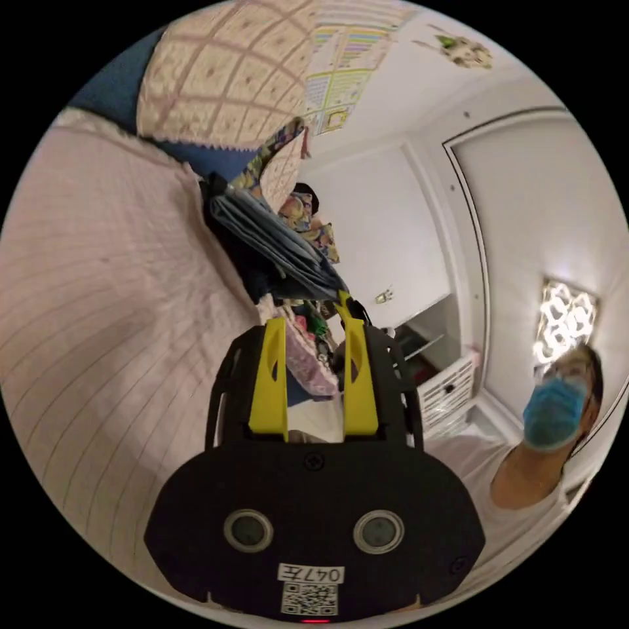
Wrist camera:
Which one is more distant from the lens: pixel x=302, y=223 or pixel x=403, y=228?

Pixel x=403, y=228

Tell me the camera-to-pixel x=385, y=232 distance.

8.2 ft

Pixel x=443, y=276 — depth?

9.6 ft

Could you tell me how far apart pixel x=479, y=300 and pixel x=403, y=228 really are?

6.5 ft

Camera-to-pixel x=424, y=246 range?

8.7 ft

